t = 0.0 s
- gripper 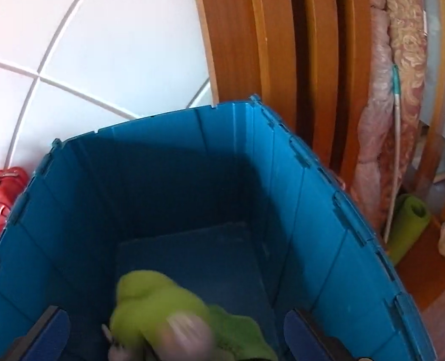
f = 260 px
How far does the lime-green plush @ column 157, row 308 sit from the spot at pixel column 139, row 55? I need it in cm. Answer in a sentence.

The segment joining the spot at pixel column 139, row 55 and the lime-green plush @ column 157, row 308 has a length of 60.3 cm.

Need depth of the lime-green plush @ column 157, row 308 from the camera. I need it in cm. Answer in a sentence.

In camera coordinates, the lime-green plush @ column 157, row 308 has a depth of 32.4 cm.

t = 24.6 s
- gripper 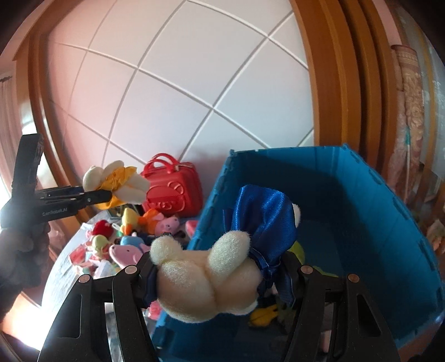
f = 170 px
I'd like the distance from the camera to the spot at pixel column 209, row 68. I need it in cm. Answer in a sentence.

Looking through the camera, the spot at pixel column 209, row 68 is about 59.2 cm away.

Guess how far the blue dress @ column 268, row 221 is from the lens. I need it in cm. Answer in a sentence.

The photo places the blue dress @ column 268, row 221 at a depth of 9.3 cm.

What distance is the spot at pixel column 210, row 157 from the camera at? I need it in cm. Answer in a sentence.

Looking through the camera, the spot at pixel column 210, row 157 is about 81.3 cm away.

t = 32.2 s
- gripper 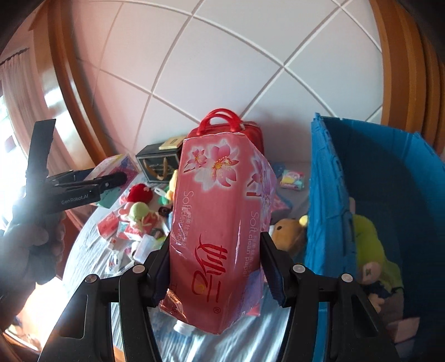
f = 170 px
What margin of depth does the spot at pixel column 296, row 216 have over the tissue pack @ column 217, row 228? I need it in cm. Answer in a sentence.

The depth of the spot at pixel column 296, row 216 minus the depth of the tissue pack @ column 217, row 228 comes out to 43.4 cm.

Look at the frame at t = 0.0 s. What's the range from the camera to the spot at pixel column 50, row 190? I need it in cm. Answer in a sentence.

The photo places the spot at pixel column 50, row 190 at a depth of 36.2 cm.

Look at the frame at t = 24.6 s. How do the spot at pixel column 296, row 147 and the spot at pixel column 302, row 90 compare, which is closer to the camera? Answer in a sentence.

Comparing the spot at pixel column 296, row 147 with the spot at pixel column 302, row 90, the nearer to the camera is the spot at pixel column 296, row 147.

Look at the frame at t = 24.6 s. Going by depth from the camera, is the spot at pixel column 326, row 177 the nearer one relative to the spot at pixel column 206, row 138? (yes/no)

yes

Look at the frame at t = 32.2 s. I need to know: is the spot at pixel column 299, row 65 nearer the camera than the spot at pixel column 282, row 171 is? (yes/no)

yes

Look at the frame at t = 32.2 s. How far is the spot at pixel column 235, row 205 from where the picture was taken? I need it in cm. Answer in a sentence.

Seen from the camera, the spot at pixel column 235, row 205 lies at a depth of 8.7 cm.

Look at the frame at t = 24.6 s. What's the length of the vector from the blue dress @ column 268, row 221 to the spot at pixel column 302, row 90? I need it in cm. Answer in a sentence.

The blue dress @ column 268, row 221 and the spot at pixel column 302, row 90 are 76.1 cm apart.

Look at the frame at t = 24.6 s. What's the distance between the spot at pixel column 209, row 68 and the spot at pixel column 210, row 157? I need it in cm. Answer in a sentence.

The spot at pixel column 209, row 68 and the spot at pixel column 210, row 157 are 41.8 cm apart.

